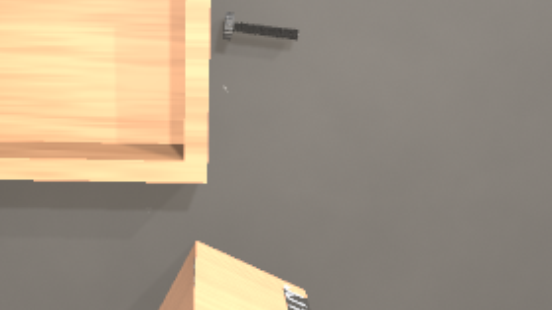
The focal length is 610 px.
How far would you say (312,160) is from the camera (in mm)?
235

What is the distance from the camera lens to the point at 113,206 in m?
0.232

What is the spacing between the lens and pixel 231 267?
235mm

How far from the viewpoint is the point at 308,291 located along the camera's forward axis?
253 millimetres

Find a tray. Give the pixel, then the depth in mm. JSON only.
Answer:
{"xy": [52, 48], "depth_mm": 208}

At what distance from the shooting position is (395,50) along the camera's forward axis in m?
0.225

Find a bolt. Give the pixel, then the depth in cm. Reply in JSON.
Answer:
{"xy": [255, 30], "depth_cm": 21.2}

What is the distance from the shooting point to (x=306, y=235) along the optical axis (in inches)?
9.64

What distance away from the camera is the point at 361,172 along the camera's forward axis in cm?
23.9
